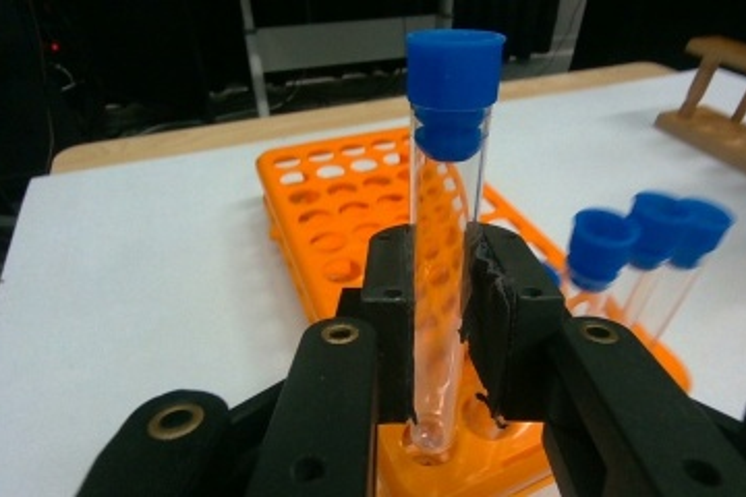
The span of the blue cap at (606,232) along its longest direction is 2.2 centimetres.
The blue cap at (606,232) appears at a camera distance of 12.2 centimetres.
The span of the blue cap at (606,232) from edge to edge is 1.5 centimetres.
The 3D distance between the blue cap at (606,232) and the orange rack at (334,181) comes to 18.3 centimetres.
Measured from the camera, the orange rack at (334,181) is 27.4 centimetres away.
